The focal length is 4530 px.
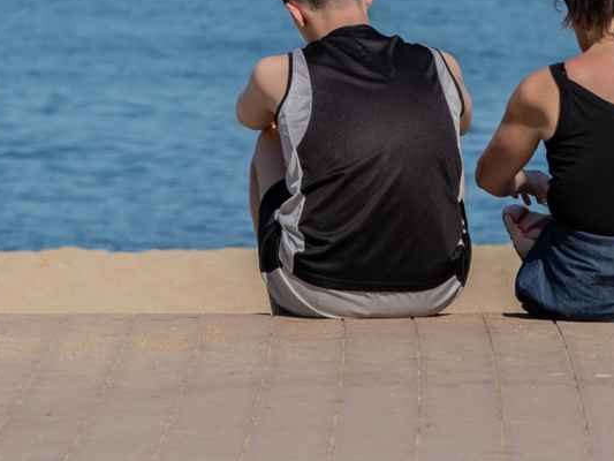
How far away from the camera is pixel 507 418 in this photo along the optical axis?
10.9m

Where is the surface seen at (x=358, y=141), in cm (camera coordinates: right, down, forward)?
(15, -26, 1317)

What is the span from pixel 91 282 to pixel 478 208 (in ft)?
61.9

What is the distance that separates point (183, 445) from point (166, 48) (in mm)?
64211

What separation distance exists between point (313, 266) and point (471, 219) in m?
26.4

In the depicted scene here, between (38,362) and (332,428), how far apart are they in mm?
1781

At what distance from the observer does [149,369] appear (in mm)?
12104

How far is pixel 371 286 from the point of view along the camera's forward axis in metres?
13.3

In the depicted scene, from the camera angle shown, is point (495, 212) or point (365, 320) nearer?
point (365, 320)

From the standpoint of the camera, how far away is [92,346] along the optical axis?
1271 cm

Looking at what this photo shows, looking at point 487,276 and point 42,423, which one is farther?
point 487,276

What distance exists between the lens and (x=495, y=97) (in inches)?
2402

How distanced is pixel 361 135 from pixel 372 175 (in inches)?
5.0

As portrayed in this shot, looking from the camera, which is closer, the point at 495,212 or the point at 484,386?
the point at 484,386

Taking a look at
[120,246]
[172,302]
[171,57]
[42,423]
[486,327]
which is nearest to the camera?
[42,423]

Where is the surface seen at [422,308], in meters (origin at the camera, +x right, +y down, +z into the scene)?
(0.34, 0.23, 13.49)

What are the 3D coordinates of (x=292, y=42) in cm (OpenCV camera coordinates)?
(-26, -329, 7928)

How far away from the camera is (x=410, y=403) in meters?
11.2

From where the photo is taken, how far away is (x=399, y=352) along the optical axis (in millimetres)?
12405

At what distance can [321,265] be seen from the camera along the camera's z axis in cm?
1328

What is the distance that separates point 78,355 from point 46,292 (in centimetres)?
874

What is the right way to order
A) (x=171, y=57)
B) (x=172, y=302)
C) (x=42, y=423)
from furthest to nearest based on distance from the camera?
(x=171, y=57)
(x=172, y=302)
(x=42, y=423)

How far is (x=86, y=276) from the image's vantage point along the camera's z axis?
22223 mm
